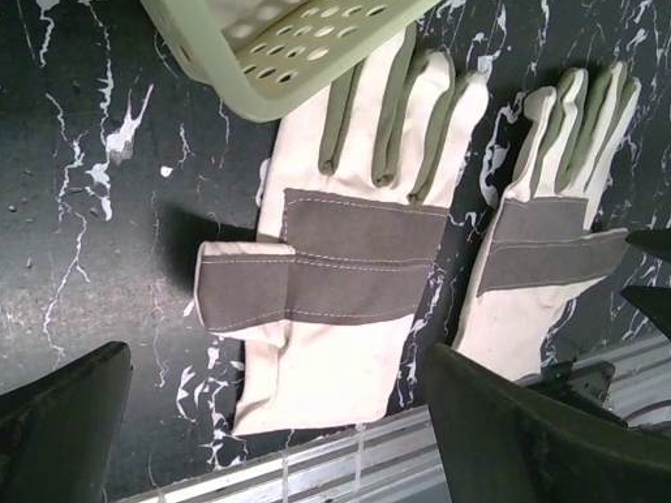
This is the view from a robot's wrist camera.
Q: Current distance from fingertips to the glove located at (538, 259)?
A. 20 centimeters B. 33 centimeters
A: B.
Q: Distance between end-effector fingertips and the basket located at (269, 38)?
A. 29 centimeters B. 15 centimeters C. 56 centimeters
A: B.
